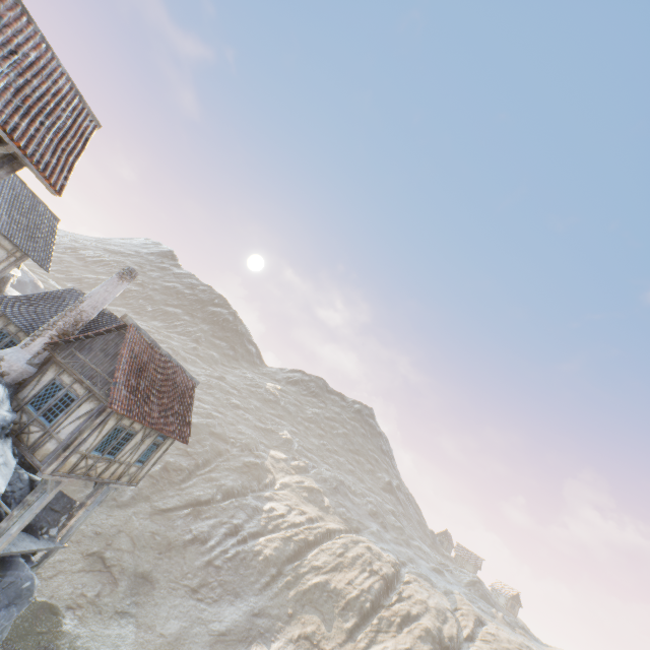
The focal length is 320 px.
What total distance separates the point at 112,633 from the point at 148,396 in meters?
18.5

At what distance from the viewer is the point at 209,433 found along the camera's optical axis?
171 ft

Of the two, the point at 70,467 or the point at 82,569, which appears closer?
the point at 70,467

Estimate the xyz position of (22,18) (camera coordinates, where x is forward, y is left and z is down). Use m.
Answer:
(8.57, 7.97, -8.07)

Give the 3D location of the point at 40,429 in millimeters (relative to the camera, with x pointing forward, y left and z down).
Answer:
(12570, 11019, 4026)

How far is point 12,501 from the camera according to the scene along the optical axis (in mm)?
13562

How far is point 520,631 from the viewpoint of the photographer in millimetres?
49156

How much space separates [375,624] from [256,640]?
1262 centimetres

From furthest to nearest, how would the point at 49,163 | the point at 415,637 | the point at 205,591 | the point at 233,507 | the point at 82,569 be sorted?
the point at 233,507 → the point at 415,637 → the point at 205,591 → the point at 82,569 → the point at 49,163

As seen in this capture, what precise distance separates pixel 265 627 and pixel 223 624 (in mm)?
3867

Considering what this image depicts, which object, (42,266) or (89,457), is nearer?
(89,457)

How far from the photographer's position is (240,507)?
3988cm

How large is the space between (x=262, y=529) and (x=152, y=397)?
101 feet

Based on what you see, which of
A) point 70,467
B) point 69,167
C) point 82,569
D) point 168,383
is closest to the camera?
point 69,167

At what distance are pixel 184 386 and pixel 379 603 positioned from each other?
116 ft

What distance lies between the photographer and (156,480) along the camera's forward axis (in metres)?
36.2

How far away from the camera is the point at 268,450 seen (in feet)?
205

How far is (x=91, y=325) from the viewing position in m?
17.0

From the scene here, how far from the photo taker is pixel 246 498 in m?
42.2

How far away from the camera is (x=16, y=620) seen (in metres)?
18.3

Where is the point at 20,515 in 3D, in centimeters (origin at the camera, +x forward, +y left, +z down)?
(1253, 1173, 734)

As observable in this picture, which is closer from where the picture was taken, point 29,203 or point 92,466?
point 92,466

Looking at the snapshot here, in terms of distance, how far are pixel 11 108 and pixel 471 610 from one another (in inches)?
2473
